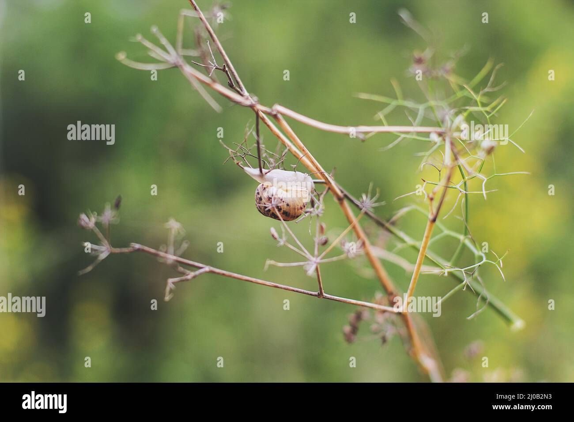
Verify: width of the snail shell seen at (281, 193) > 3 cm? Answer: no
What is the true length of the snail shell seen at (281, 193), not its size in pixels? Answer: 2.0 cm
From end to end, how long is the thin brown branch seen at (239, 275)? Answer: 7.8 cm
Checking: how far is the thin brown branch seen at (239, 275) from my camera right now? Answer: 17.1 cm
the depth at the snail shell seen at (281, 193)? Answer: 18.4 cm
